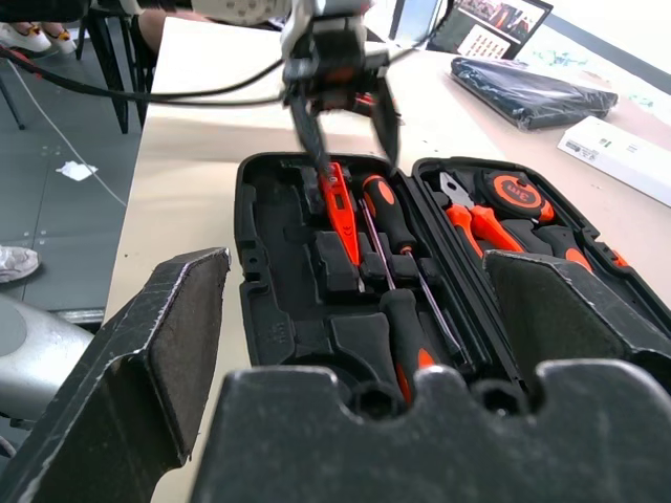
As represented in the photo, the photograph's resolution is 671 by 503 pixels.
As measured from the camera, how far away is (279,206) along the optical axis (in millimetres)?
328

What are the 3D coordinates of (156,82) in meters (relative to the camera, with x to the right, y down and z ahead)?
(-0.190, -0.183, 0.449)

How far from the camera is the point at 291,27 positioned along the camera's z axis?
29.4 cm

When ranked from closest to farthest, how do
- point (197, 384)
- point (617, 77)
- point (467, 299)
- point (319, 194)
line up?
point (197, 384), point (467, 299), point (319, 194), point (617, 77)

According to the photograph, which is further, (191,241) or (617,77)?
(617,77)

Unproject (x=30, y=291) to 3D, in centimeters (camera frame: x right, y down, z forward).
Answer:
(-77.9, 10.9, 106.5)

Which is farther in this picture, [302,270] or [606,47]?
[606,47]

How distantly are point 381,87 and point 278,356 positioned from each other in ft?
0.73

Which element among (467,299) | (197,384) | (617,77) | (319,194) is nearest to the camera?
(197,384)

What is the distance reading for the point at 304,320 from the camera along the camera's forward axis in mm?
248

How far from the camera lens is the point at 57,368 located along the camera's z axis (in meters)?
0.36

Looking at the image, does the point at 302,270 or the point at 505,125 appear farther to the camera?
the point at 505,125

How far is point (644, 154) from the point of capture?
20.32 inches

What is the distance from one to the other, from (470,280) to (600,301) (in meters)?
0.22

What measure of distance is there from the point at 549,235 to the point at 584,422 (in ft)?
1.07

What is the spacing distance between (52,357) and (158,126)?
231 mm

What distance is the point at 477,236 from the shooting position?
1.080 ft

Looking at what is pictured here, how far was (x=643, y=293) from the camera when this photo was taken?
0.30 meters

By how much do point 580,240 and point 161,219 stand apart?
33.2 cm

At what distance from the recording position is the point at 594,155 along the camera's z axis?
0.50 m

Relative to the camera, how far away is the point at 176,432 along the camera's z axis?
0.07 m

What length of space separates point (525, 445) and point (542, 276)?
4.2 cm

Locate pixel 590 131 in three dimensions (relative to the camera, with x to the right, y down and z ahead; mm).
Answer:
(338, -154, 533)
